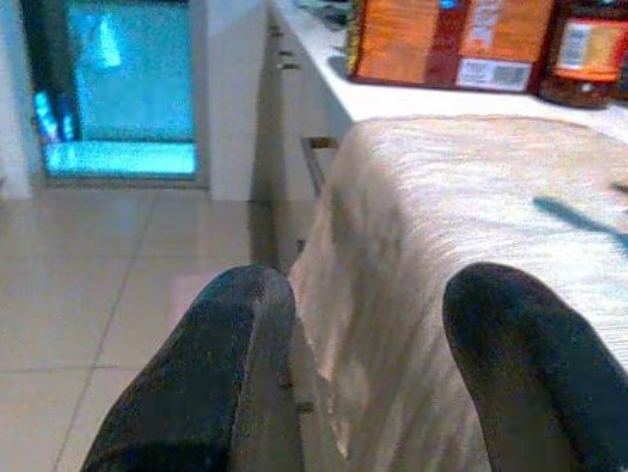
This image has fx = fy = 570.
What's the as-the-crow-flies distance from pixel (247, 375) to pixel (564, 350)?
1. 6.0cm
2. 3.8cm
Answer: 2
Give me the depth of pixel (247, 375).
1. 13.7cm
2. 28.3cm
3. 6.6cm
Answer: 3
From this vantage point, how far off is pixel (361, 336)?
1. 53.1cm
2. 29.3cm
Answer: 2
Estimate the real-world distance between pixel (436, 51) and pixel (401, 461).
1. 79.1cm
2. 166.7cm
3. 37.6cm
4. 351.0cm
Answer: 3
